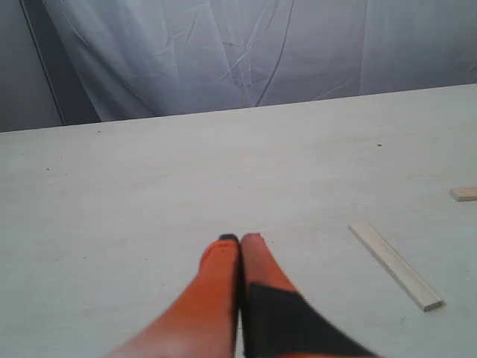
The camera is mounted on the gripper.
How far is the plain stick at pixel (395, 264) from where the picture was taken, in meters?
~0.344 m

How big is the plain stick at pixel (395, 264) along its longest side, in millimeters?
~112 mm

